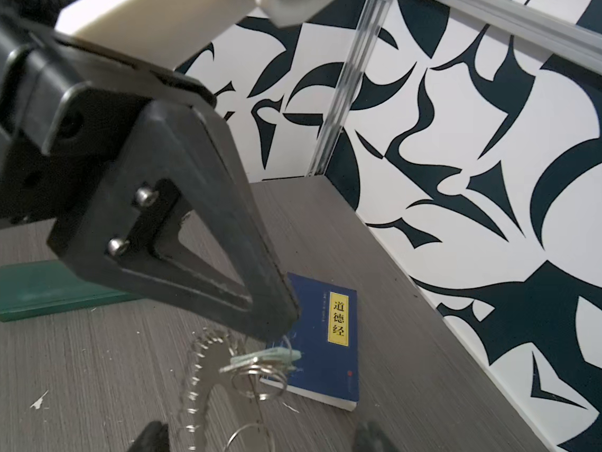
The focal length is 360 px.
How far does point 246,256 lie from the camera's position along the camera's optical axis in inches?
4.53

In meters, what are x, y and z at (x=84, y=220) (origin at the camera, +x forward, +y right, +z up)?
(0.113, -0.074, 0.002)

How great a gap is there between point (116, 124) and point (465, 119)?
2.060ft

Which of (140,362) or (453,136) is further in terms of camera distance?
(453,136)

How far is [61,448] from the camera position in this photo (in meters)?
0.341

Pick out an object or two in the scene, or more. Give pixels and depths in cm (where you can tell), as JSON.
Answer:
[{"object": "keyring", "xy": [196, 396]}, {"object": "blue book", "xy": [329, 342], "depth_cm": 51.8}]

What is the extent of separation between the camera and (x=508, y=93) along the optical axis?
0.564m

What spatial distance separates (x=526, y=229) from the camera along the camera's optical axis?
0.567m

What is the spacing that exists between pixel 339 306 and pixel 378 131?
37.7 centimetres

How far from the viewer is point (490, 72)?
58.0 centimetres

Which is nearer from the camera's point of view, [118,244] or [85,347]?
[118,244]

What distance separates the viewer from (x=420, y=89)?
678mm

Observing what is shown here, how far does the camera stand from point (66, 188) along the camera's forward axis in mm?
108

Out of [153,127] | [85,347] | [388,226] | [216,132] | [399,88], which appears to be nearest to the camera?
[153,127]

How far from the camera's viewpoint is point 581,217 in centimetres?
51.3

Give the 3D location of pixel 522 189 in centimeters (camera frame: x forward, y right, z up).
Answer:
(56.4, 32.4, 4.9)

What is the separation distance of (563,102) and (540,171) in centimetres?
8.6

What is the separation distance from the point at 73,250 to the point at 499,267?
2.062ft
